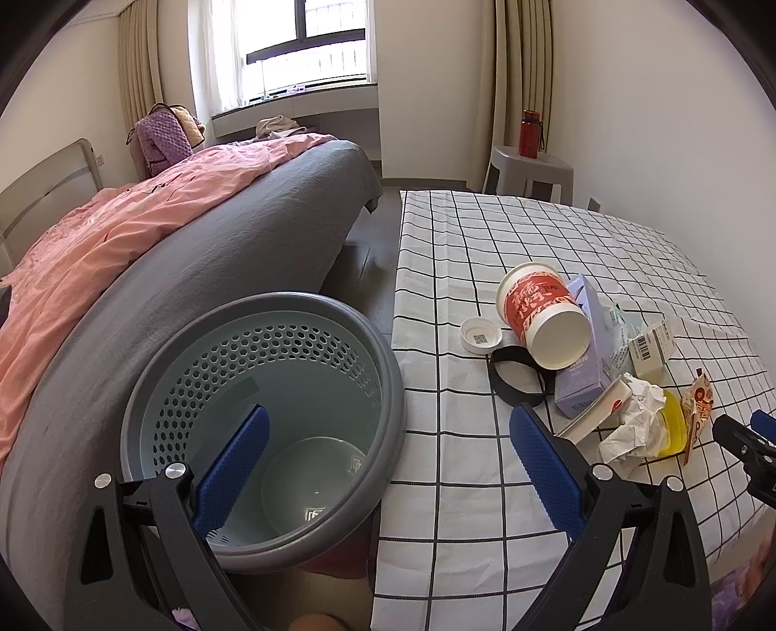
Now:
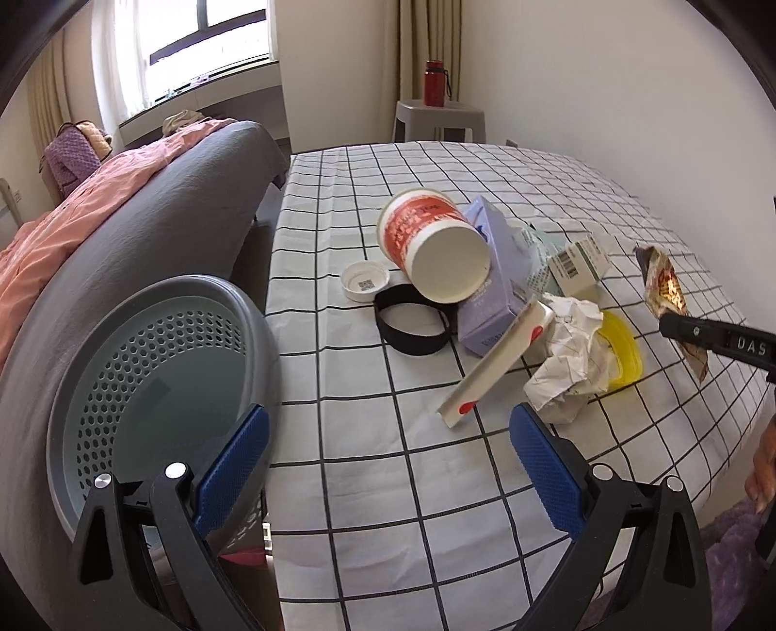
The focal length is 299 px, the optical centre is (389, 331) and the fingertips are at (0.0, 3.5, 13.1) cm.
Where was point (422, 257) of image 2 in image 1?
[543, 332]
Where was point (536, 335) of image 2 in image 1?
[615, 407]
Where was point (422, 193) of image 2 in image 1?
[540, 269]
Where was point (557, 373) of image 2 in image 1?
[625, 437]
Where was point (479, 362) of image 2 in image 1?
[571, 423]
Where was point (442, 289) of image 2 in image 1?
[550, 358]
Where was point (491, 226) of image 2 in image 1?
[590, 306]
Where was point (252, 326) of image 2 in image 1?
[387, 359]
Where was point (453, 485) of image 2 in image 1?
[533, 515]
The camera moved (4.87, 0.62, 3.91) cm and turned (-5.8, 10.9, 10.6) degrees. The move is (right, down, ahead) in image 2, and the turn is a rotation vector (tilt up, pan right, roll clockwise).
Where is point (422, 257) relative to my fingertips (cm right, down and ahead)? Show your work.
Match in image 1: (543, 332)
Lens distortion: too large to triangulate
Depth by eye ~ 17.5 cm
Right of the camera = (x - centre x) * depth / focal length = (422 - 389) * 17.5 / 299 = 1.9 cm
Down from the camera = (y - centre y) * depth / focal length = (257 - 331) * 17.5 / 299 = -4.3 cm
Offset = (right, down, depth) - fingertips = (1.9, -4.3, 17.5) - (0.0, 3.5, 13.1) = (1.9, -7.8, 4.4) cm
Would the fingertips close on that exact spot? no
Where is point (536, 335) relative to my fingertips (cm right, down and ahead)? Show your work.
Match in image 1: (615, 407)
Lens distortion: too large to triangulate
Depth by eye ~ 14.5 cm
Right of the camera ~ 7.8 cm
Down from the camera ~ 0.2 cm
Offset = (right, down, depth) - fingertips = (7.8, 0.2, 14.5) - (0.0, 3.5, 13.1) = (7.8, -3.3, 1.4) cm
Would the fingertips close on that exact spot? no
